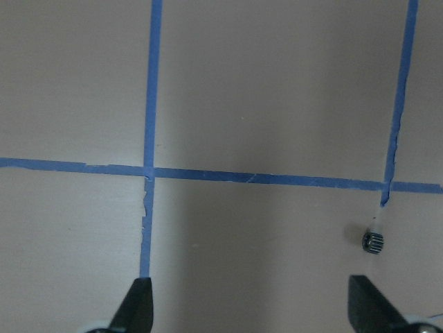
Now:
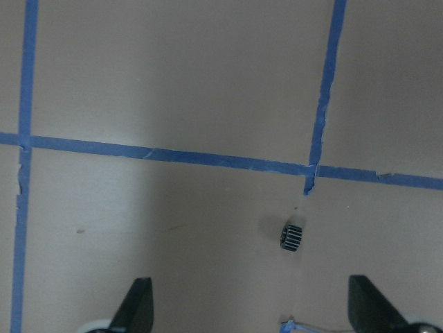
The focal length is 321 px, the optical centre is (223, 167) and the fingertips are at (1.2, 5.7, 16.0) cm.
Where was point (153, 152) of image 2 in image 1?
[255, 177]
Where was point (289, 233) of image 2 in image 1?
[373, 239]
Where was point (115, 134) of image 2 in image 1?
[224, 164]
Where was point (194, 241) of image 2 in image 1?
[290, 248]
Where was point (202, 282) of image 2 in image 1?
[297, 282]
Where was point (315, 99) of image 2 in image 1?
[388, 127]
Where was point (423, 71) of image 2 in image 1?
out of view
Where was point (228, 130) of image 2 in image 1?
[317, 156]
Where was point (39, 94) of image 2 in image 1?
[160, 134]
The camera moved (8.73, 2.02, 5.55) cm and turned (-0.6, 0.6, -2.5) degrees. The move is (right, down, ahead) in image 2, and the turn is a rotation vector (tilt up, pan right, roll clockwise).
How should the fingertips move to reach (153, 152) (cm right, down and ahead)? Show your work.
Same point in image 1: (255, 177)
Lens distortion: small
Corrected for the turn = (255, 177) rotated by (0.6, -0.6, 2.5) degrees = (251, 175)
Parallax in x = 251 - 153 = 98 px
Pixels from centre = 251 - 223 = 28 px
Depth = (focal length * move right - pixels from centre * move ahead) / parallax = (321 * 8.73 - 28 * 5.55) / 98 = (2802.33 - 155.4) / 98 = 2646.93 / 98 = 27.0 cm
Right of the camera = (x - centre x) * depth / focal length = (153 - 223) * 27.0 / 321 = -5.9 cm
Down from the camera = (y - centre y) * depth / focal length = (152 - 167) * 27.0 / 321 = -1.3 cm
Offset = (right, down, depth) - fingertips = (-5.9, -1.3, 27.0) - (1.2, 5.7, 16.0) = (-7.1, -7.0, 11.0) cm
Between the fingers? no
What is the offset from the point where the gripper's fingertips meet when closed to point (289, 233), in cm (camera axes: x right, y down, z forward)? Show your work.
Same point in image 1: (373, 239)
Lens distortion: small
Corrected for the turn = (373, 239) rotated by (0.6, -0.6, 2.5) degrees = (365, 241)
Parallax in x = 365 - 289 = 76 px
Pixels from centre = 365 - 223 = 142 px
Depth = (focal length * move right - pixels from centre * move ahead) / parallax = (321 * 8.73 - 142 * 5.55) / 76 = (2802.33 - 788.1) / 76 = 2014.23 / 76 = 26.5 cm
Right of the camera = (x - centre x) * depth / focal length = (289 - 223) * 26.5 / 321 = 5.4 cm
Down from the camera = (y - centre y) * depth / focal length = (233 - 167) * 26.5 / 321 = 5.4 cm
Offset = (right, down, depth) - fingertips = (5.4, 5.4, 26.5) - (1.2, 5.7, 16.0) = (4.2, -0.3, 10.5) cm
Between the fingers? no
